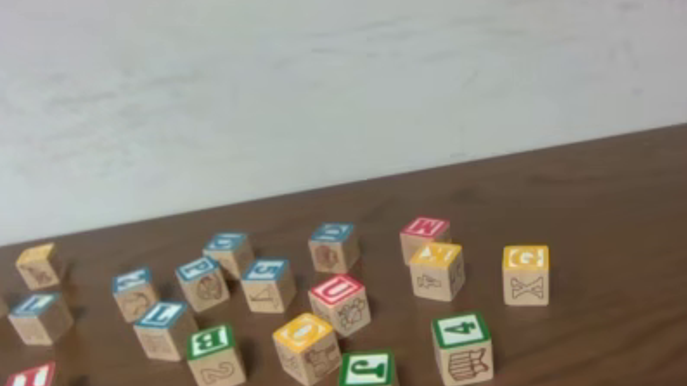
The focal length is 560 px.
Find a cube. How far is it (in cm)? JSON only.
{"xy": [461, 331], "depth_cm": 33.1}
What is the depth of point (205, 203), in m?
0.634
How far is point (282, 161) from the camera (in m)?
0.613
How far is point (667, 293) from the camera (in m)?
0.372
